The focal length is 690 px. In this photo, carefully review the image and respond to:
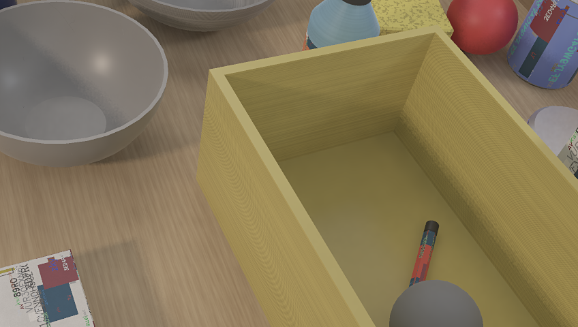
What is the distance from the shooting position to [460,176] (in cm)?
56.5

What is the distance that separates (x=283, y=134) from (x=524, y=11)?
413mm

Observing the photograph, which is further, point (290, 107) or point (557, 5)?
point (557, 5)

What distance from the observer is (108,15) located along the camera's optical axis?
0.58 m

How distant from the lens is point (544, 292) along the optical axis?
1.675 ft

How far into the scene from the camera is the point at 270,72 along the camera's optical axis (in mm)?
493

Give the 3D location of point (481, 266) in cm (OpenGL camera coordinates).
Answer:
(15.5, -8.3, -55.2)

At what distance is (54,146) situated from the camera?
1.558 feet

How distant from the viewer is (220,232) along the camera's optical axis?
53.2 cm

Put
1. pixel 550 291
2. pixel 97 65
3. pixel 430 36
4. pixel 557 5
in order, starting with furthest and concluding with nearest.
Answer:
1. pixel 557 5
2. pixel 97 65
3. pixel 430 36
4. pixel 550 291

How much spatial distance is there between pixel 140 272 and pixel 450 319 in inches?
8.65

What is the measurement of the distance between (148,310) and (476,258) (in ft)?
0.86

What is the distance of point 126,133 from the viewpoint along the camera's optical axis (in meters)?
0.50

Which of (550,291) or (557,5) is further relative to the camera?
(557,5)

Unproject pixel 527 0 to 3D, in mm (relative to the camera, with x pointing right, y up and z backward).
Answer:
(300, 206, -864)

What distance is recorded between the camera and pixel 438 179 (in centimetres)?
59.2

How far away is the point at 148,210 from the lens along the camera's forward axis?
533 mm

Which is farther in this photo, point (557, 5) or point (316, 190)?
point (557, 5)

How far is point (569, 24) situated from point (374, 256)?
0.31m

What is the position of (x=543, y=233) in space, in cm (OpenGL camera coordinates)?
(18.4, -5.1, -49.6)

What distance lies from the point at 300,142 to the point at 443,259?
5.92 inches

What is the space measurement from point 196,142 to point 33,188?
13.7cm

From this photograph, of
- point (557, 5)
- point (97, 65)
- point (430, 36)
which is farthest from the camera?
point (557, 5)
